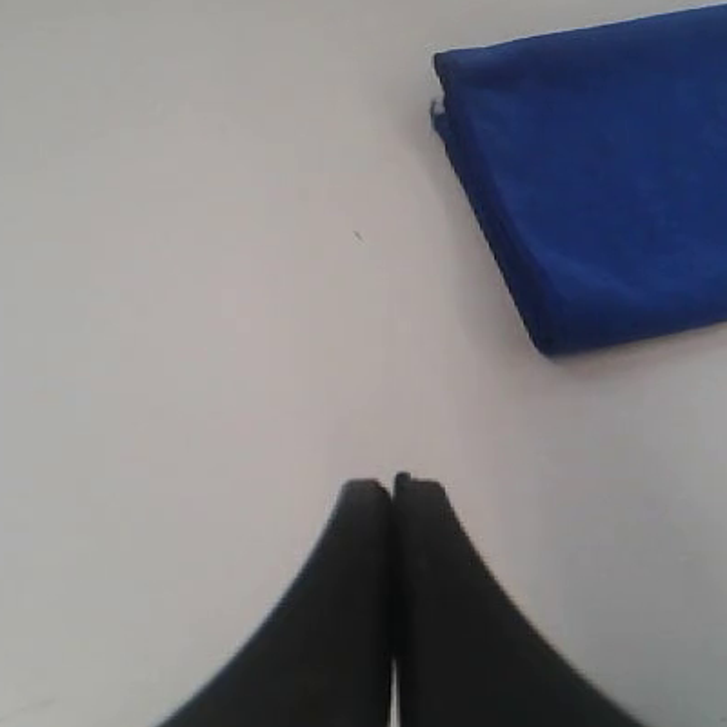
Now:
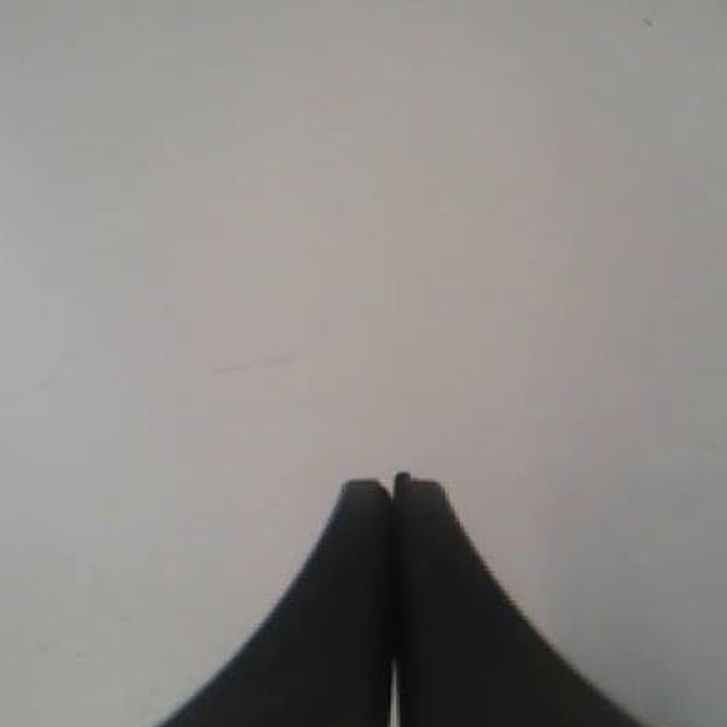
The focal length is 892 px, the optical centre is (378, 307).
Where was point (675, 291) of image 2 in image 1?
hidden
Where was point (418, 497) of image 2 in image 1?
on the gripper
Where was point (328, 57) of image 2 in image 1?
[58, 301]
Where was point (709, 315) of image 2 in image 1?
hidden
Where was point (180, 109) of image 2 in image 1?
out of view
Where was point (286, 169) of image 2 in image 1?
[29, 461]
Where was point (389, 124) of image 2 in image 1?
[129, 388]
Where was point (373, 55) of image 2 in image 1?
[105, 295]
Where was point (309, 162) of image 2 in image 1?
[53, 448]
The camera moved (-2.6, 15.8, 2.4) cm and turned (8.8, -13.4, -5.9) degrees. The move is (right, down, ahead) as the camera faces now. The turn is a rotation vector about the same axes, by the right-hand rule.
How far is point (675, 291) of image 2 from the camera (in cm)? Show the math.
Match in image 1: hidden, so can't triangulate
Estimated depth ≈ 28.8 cm
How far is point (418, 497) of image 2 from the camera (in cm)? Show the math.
Match in image 1: it moves with the camera, so can't triangulate
Estimated depth ≈ 10.9 cm
